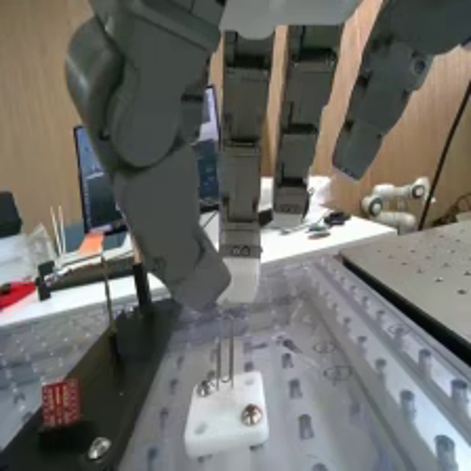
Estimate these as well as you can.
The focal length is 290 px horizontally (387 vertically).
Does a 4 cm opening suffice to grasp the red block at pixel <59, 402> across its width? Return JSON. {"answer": true}
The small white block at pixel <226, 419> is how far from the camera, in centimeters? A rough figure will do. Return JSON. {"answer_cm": 14}
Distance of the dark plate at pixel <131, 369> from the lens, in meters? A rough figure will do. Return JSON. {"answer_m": 0.20}
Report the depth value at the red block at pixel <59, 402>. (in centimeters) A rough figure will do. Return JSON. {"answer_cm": 15}
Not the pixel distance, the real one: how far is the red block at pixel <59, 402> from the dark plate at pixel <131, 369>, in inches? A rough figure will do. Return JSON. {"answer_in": 2}
